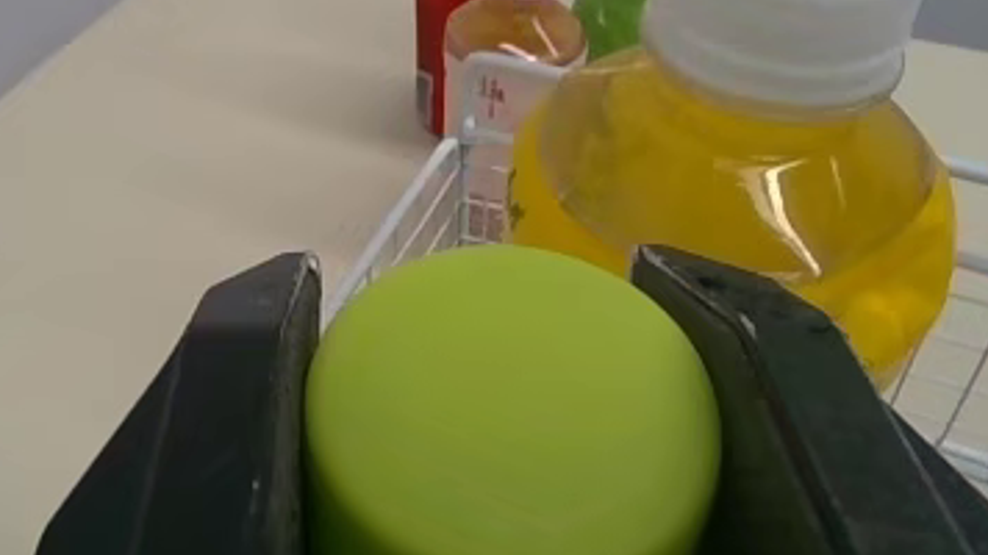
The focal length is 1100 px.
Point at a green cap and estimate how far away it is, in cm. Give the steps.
Pixel: (512, 420)
Endpoints: (309, 478), (714, 478)
Size in the image = 714 - 309 = 405 px
Physical size ~ 2.7 cm
Distance from the camera = focal length * physical size / size in the image = 1100 * 2.7 / 405 = 7.3 cm
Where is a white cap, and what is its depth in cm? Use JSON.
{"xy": [797, 9], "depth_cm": 10.5}
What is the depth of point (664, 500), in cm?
7.1
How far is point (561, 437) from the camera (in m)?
0.074
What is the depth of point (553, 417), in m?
0.075
